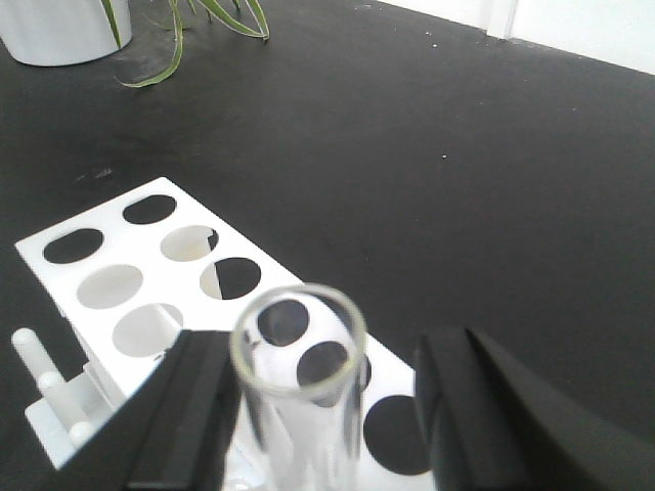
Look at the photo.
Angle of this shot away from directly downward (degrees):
47
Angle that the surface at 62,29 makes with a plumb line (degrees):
9
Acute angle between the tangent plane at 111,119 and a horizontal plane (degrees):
0
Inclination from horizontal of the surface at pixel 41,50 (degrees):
84
